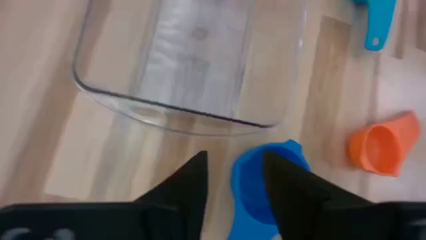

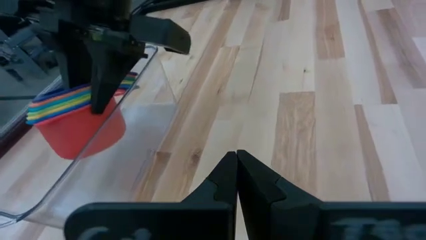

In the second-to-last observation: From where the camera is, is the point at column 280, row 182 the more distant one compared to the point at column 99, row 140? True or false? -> false
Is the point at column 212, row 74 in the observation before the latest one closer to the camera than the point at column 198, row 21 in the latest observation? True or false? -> true
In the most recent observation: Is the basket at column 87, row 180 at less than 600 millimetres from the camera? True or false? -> true
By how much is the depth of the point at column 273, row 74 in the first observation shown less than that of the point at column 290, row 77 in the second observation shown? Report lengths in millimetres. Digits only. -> 53
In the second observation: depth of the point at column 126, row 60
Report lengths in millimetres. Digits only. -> 209
